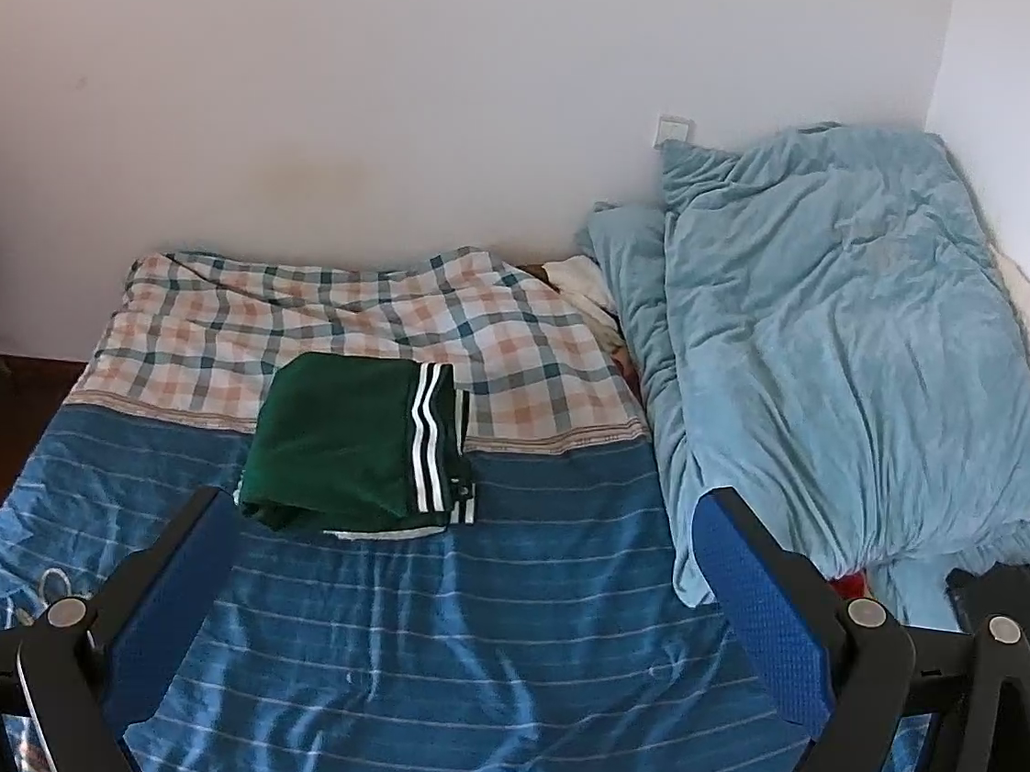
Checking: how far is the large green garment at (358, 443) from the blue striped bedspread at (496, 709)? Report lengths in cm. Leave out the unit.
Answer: 49.6
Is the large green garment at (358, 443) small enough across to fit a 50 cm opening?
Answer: yes
